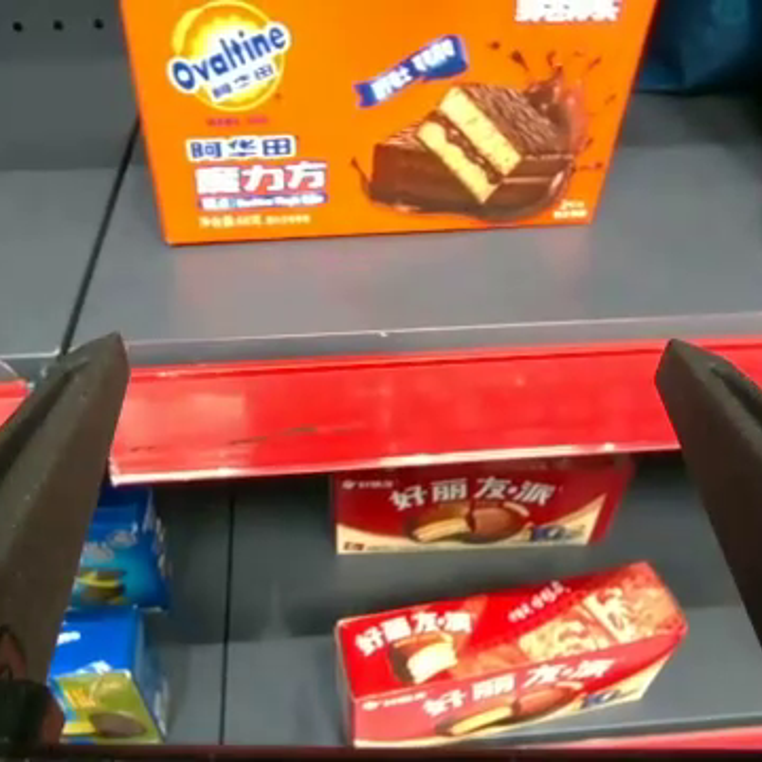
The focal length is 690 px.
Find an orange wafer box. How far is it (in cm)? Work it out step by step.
Location: (384, 106)
Edge pixels: (140, 122), (621, 122)
Apparent size = 621 - 140 = 481 px
True size ≈ 17.2 cm
Distance from the camera = focal length × true size / apparent size = 690 × 17.2 / 481 = 24.7 cm
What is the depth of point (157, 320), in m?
0.23
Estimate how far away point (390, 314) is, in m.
0.24
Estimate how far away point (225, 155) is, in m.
0.24
